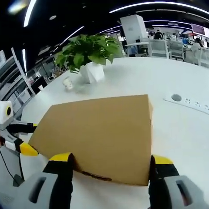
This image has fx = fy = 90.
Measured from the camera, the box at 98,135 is 0.120 m away.
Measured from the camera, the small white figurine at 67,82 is 0.571 m away.
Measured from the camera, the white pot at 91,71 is 0.497 m away.
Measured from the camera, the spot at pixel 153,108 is 0.248 m away.
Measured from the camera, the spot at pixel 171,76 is 0.356 m away.
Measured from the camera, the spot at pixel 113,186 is 0.127 m away.
